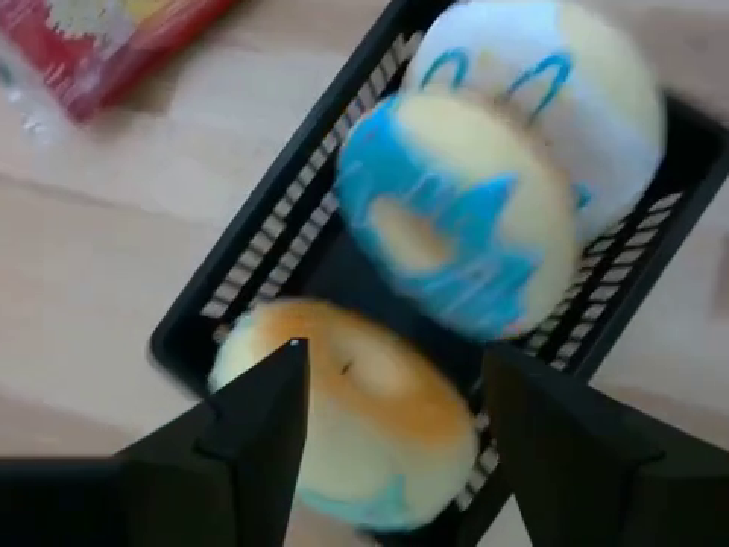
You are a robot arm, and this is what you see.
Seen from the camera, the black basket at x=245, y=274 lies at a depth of 17.1 centimeters.
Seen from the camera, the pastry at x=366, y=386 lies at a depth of 13.8 centimeters.
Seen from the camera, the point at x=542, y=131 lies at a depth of 13.5 centimeters.
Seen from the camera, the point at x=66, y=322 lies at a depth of 22.1 centimeters.
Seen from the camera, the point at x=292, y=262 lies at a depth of 19.4 centimeters.
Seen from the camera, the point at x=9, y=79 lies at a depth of 23.0 centimeters.
